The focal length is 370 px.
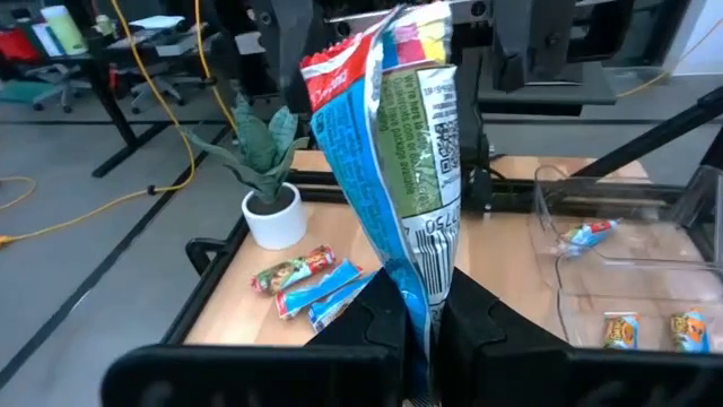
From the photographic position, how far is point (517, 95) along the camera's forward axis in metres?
0.856

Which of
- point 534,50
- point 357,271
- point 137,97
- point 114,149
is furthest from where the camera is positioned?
point 137,97

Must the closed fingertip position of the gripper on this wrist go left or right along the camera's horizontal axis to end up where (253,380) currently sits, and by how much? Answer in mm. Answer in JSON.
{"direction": "left", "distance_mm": 21}

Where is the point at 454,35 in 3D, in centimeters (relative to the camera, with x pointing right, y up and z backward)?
(4.3, 8.2, -17.3)

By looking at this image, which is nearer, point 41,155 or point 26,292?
point 26,292

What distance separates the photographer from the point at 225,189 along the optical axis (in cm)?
232.6

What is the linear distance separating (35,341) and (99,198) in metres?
1.057

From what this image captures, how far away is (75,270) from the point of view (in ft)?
6.223

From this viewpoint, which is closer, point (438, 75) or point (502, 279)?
point (438, 75)

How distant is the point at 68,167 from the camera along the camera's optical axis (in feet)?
8.931

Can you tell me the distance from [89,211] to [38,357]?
1018mm

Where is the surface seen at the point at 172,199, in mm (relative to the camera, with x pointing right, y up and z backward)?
(-1220, 50, -2305)

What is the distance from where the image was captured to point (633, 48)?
3006 millimetres

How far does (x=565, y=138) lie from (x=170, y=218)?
2564 millimetres

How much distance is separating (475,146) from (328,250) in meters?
0.280

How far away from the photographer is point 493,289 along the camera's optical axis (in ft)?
1.723

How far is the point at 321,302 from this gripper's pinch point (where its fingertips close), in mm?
422

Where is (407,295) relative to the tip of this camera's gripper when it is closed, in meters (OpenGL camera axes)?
(-0.001, 0.000, 0.031)

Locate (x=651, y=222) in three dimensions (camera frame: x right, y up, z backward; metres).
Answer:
(0.467, -0.024, -0.592)

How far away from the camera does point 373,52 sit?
7.4 cm

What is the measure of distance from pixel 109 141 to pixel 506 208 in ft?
11.112

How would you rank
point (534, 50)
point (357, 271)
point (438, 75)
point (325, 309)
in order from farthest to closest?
point (357, 271)
point (325, 309)
point (534, 50)
point (438, 75)

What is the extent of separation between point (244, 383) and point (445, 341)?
3.7 centimetres

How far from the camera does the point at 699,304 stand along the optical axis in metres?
0.476

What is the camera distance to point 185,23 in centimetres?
217.3

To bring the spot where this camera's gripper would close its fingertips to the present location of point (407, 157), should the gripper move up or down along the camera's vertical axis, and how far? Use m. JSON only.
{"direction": "up", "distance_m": 0.030}

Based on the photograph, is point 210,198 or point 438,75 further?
point 210,198
